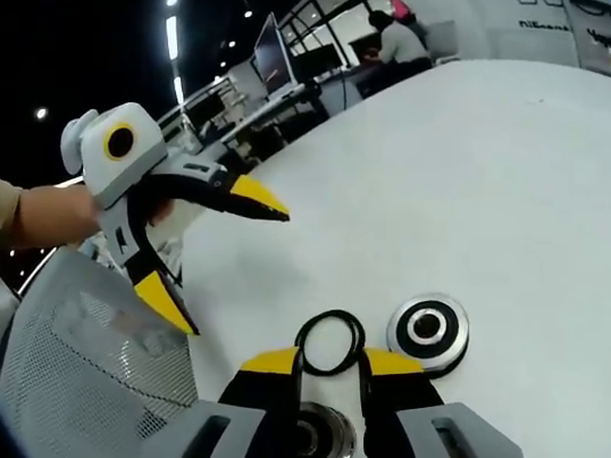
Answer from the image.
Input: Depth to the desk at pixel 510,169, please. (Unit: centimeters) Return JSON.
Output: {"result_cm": 16.1}
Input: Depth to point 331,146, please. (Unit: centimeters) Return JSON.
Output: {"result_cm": 41.4}
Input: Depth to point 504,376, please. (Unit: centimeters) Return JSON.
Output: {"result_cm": 7.0}
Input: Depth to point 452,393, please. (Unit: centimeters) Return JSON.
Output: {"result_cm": 8.1}
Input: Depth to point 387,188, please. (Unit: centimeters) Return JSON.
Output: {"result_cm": 23.5}
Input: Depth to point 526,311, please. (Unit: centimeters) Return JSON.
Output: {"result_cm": 8.4}
